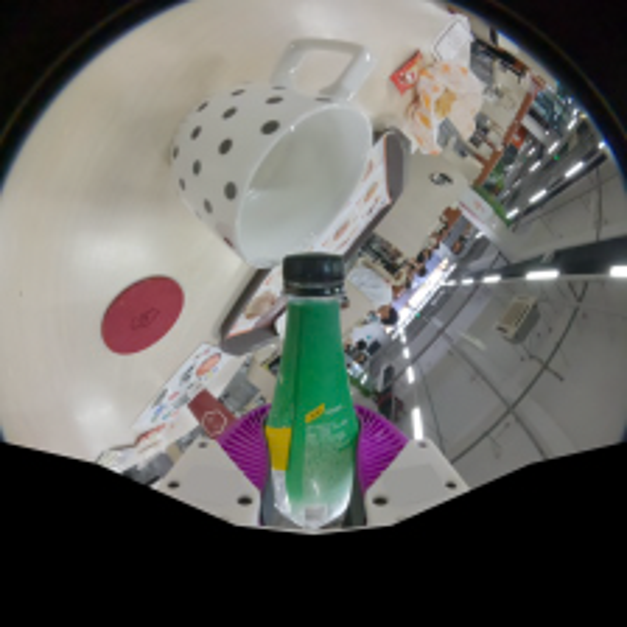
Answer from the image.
Question: Point to the green plastic bottle.
Answer: [314, 393]

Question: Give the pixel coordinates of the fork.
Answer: No fork in this image.

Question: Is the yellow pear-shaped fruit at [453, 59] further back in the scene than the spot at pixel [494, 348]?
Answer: Not in view.

Question: Distance from the spot at pixel [415, 205] to the spot at pixel [485, 281] in feet? No need to be exact. Don't use digits.
Answer: Twenty feet.

Question: Are the camera and the spot at pixel [435, 426] separated by more than 20 feet?
Answer: No.

